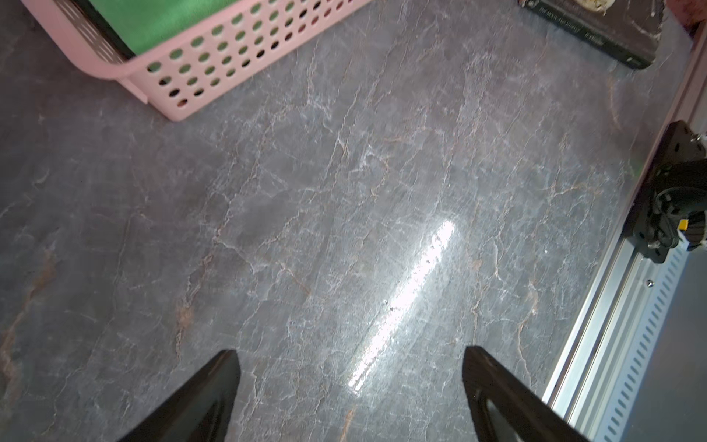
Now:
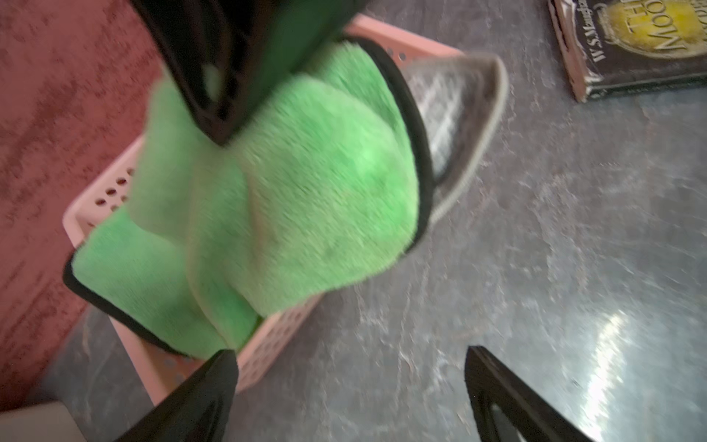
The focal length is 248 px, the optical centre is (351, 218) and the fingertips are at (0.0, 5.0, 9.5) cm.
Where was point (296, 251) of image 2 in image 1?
out of view
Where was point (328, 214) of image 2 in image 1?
out of view
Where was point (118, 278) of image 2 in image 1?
out of view
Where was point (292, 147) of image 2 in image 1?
out of view
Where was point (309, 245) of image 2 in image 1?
out of view
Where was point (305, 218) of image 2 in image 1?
out of view
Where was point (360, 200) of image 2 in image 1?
out of view
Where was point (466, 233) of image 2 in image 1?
[415, 65]
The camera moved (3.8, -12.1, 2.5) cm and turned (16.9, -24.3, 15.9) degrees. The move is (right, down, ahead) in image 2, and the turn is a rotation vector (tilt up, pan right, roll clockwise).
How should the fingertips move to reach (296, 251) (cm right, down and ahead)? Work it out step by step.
Same point in image 1: out of view, so can't triangulate
Estimated depth ~ 10.7 cm
Right of the camera = (x - centre x) * depth / focal length = (296 - 351) * 10.7 / 248 = -2.4 cm
Down from the camera = (y - centre y) * depth / focal length = (251 - 218) * 10.7 / 248 = 1.4 cm
From the fingertips = (right, down, depth) - fingertips = (-2.4, 1.4, 10.7) - (0.0, 5.0, 9.5) = (-2.4, -3.6, 1.2) cm
Would closing now pinch that exact spot? no
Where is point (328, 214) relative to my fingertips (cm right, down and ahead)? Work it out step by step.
Same point in image 1: out of view, so can't triangulate
Estimated depth ~ 10.0 cm
Right of the camera = (x - centre x) * depth / focal length = (328 - 351) * 10.0 / 248 = -0.9 cm
Down from the camera = (y - centre y) * depth / focal length = (214 - 218) * 10.0 / 248 = -0.2 cm
From the fingertips = (right, down, depth) - fingertips = (-0.9, -0.2, 10.0) - (0.0, 5.0, 9.5) = (-0.9, -5.2, 0.5) cm
Would closing now pinch that exact spot? no
